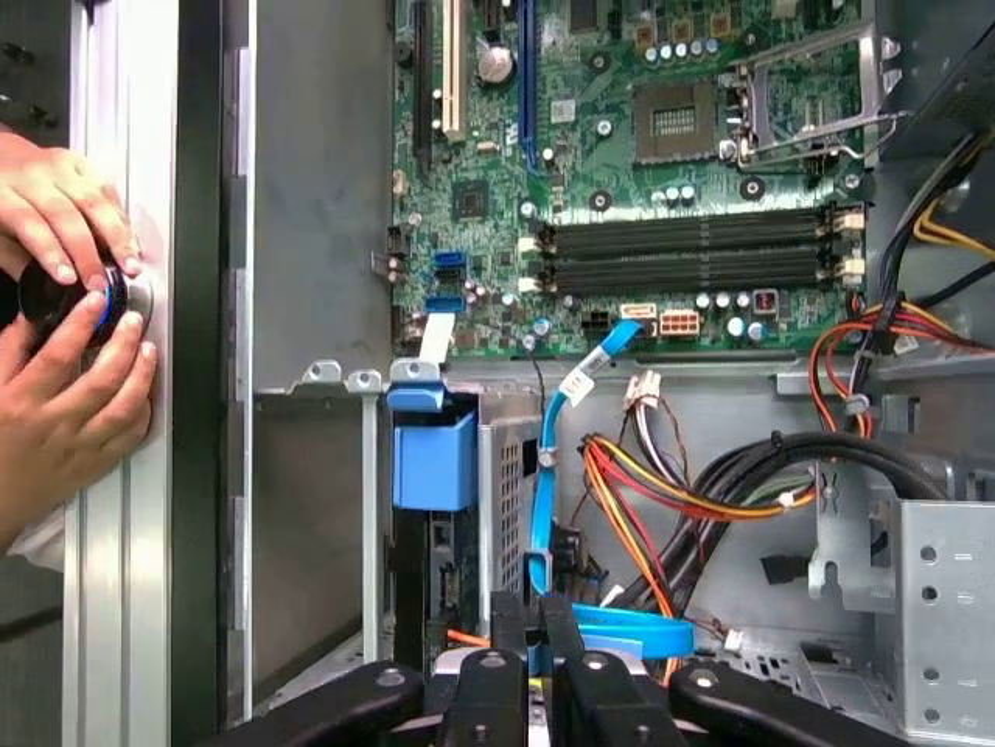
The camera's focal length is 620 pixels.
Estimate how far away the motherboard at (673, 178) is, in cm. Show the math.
Physical size ≈ 23.9 cm
Edges: (394, 178), (862, 178)
Apparent size = 862 - 394 = 468 px
Distance = focal length * physical size / apparent size = 620 * 23.9 / 468 = 31.7 cm
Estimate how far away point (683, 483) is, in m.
0.287
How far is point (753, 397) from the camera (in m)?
0.309
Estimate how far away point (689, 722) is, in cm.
10.3
